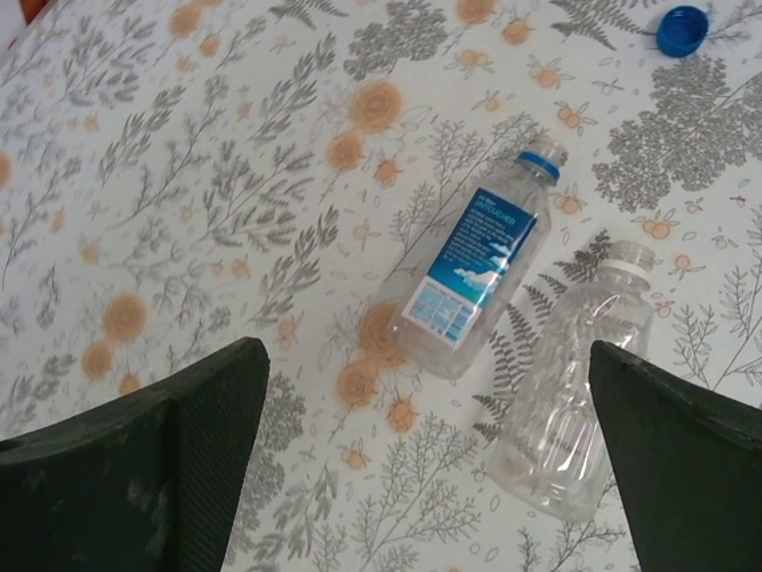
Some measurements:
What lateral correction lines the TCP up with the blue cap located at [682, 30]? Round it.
7 inches to the right
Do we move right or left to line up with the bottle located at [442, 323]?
right
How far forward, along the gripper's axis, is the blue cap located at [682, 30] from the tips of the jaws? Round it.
11 inches
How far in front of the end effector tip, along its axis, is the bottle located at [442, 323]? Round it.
4 inches
